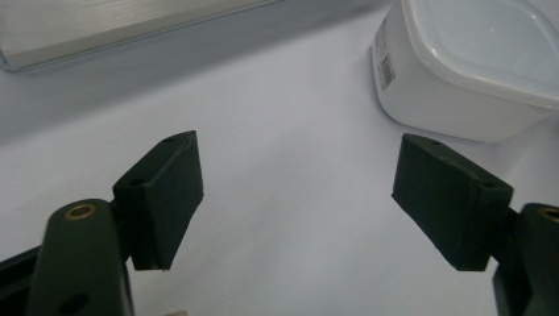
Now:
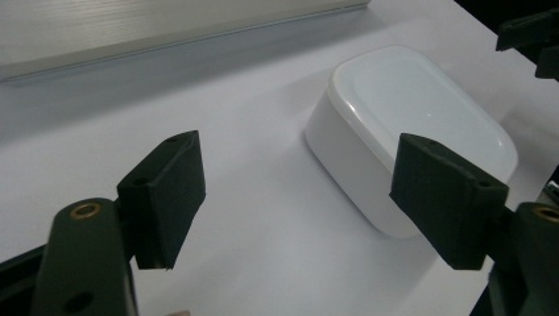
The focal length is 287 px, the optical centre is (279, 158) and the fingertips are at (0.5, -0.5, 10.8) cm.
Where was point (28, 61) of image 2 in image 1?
[41, 48]
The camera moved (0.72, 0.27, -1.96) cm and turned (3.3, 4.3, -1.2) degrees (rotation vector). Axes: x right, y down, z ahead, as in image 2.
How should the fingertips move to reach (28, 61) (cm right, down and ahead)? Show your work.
Match in image 1: (41, 48)
Lens distortion: small
Corrected for the turn = (41, 48) rotated by (-3.3, -4.3, 1.2) degrees = (10, 54)
Parallax in x = 10 - 28 = -18 px
Pixels from centre = 10 - 279 = -269 px
Depth = (focal length × move right - pixels from centre × move ahead) / parallax = (287 × 0.72 - (-269) × (-1.96)) / (-18) = (206.64 - 527.24) / (-18) = -320.6 / (-18) = 17.8 cm
Right of the camera ≈ -15.7 cm
Down from the camera ≈ -6.1 cm
Offset = (right, down, depth) - fingertips = (-15.7, -6.1, 17.8) - (0.5, -0.5, 10.8) = (-16.2, -5.6, 7.0) cm
Between the fingers? no
